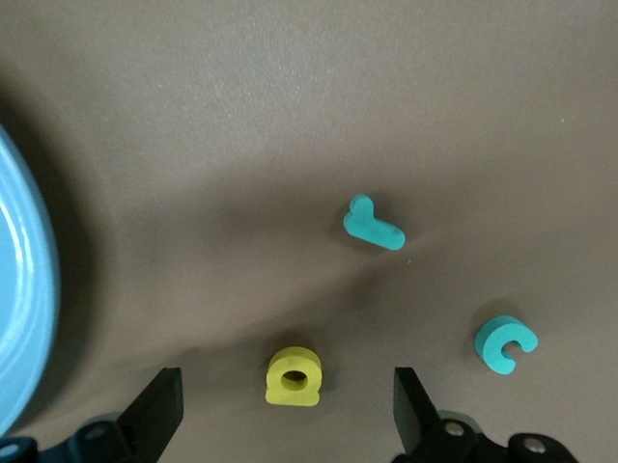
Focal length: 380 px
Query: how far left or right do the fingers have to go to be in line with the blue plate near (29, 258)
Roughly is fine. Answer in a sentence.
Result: Compared with the fingertips, the blue plate near (29, 258) sits off to the side by 4in to the left.
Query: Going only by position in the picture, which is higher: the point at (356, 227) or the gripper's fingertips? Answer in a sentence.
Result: In the picture, the point at (356, 227) appears higher than the gripper's fingertips.
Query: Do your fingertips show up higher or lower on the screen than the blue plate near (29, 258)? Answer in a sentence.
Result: In the photo, the fingertips appear lower than the blue plate near (29, 258).
